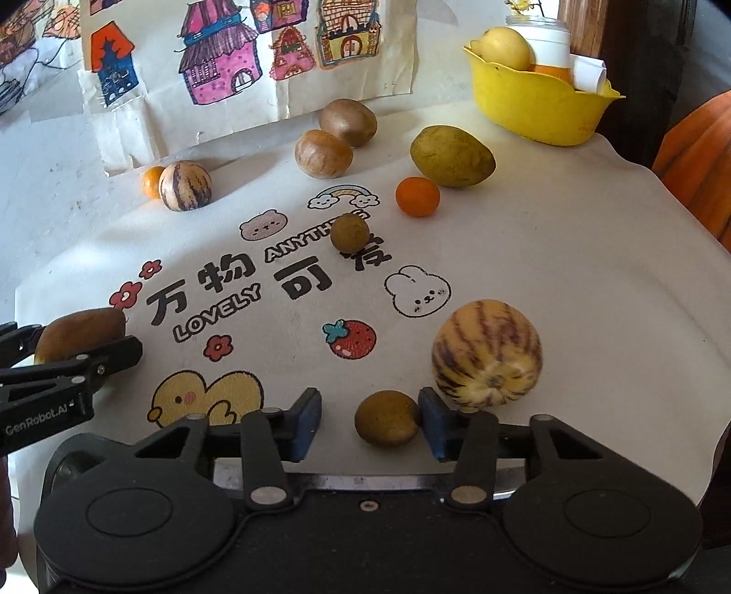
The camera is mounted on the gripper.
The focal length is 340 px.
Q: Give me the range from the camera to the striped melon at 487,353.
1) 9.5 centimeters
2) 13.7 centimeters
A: 2
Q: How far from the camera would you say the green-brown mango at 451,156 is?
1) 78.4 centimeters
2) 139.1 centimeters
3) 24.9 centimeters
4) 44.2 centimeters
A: 3
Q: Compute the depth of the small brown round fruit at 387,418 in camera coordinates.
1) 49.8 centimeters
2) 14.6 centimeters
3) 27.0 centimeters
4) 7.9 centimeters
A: 2
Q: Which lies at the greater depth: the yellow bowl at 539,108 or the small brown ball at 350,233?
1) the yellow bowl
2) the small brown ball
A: 1
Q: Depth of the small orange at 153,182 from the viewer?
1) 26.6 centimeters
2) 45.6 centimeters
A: 1
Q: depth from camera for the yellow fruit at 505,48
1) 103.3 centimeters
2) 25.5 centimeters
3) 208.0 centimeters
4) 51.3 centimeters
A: 2
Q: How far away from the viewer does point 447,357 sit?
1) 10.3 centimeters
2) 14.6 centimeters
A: 2
